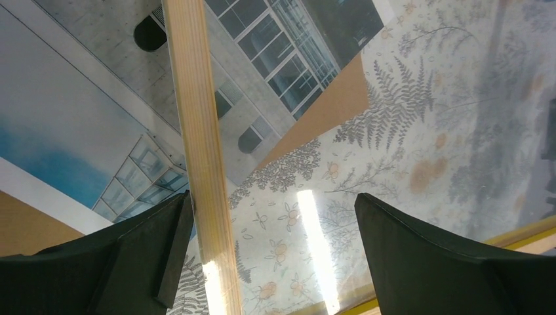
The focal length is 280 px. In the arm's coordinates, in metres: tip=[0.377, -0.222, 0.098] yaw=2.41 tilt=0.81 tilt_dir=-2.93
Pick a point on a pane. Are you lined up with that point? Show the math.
Pane: pixel (278, 49)
Where the gripper would land if lowered vertically: (221, 163)
Offset right in the picture ≈ 0.048 m
Offset up in the picture ≈ 0.084 m
Picture right, in the arm's axes = (cos(yaw), sin(yaw)) = (cos(2.41), sin(2.41)) = (-0.744, 0.668)
Picture up, in the arm's axes = (-sin(yaw), cos(yaw)) = (-0.668, -0.744)
Move = offset right × picture right + offset up × picture up = 0.048 × (-0.744, 0.668) + 0.084 × (-0.668, -0.744) = (-0.092, -0.030) m
Target = tip + move = (0.377, -0.222) + (-0.092, -0.030) = (0.285, -0.252) m
Length of the move = √((-0.092)² + (-0.030)²) = 0.097 m
Lined up (within 0.02 m)? 0.097 ≥ 0.02, so no
